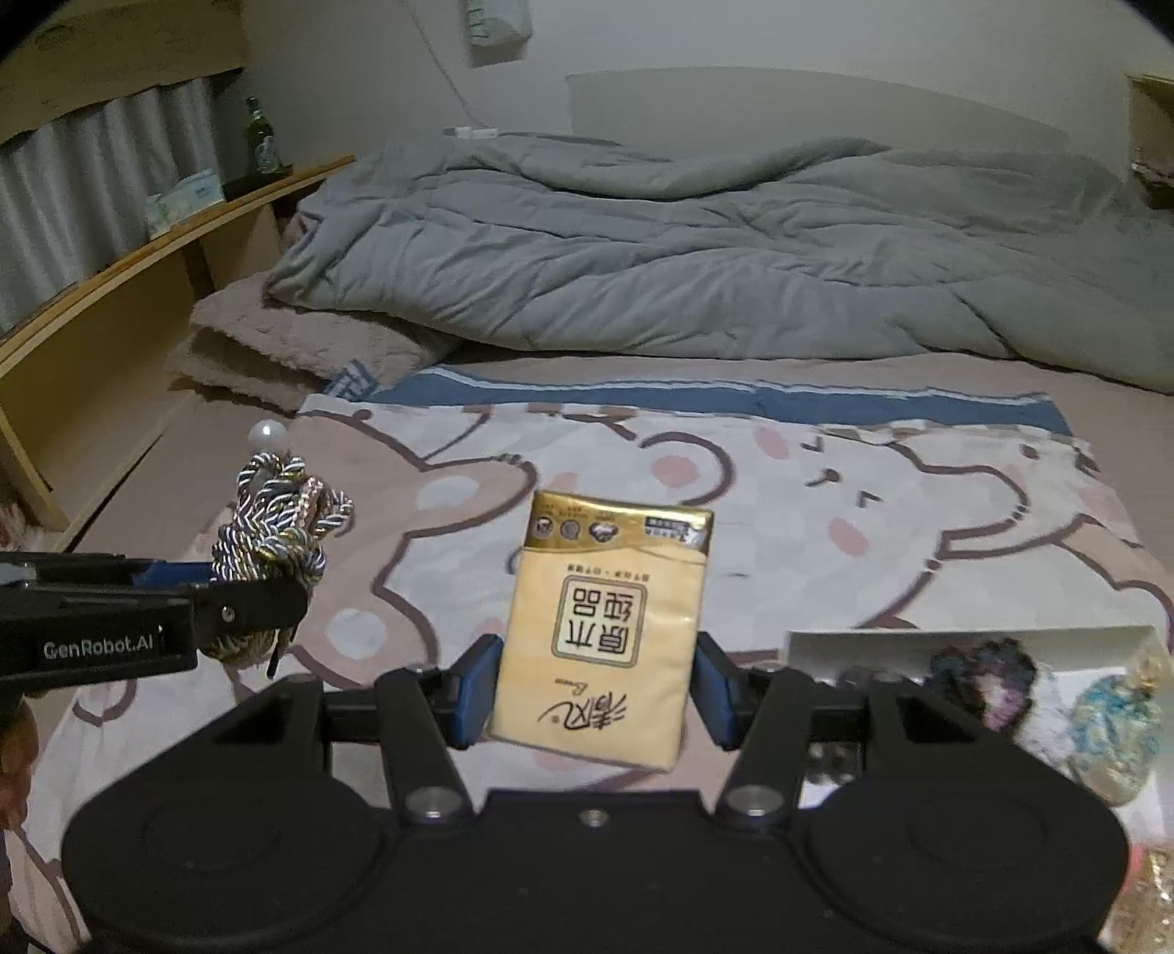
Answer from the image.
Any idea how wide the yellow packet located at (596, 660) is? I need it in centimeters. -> 4.4 centimeters
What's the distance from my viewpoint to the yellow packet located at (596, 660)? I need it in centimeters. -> 12.3 centimeters
